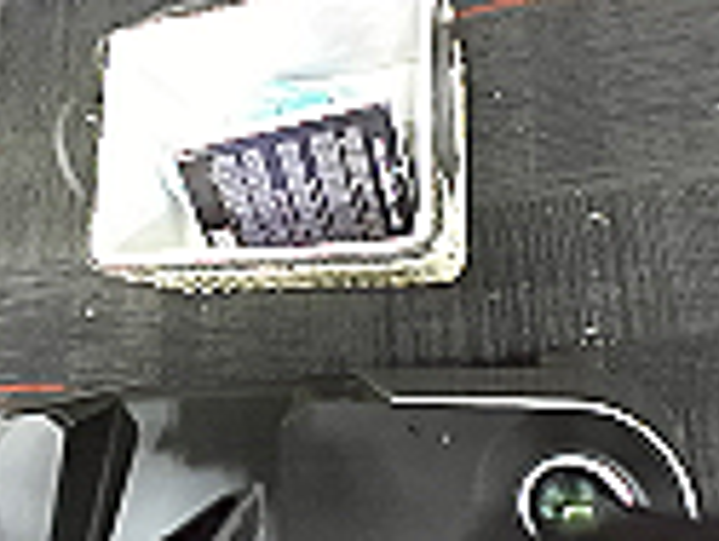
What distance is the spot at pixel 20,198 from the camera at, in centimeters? 82 centimeters
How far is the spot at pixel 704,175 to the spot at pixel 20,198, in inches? 38 inches
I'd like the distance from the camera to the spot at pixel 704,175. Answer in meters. 0.51 meters
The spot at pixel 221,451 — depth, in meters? 0.38 meters
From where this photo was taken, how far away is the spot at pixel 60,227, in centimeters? 78 centimeters
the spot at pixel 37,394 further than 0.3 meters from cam yep
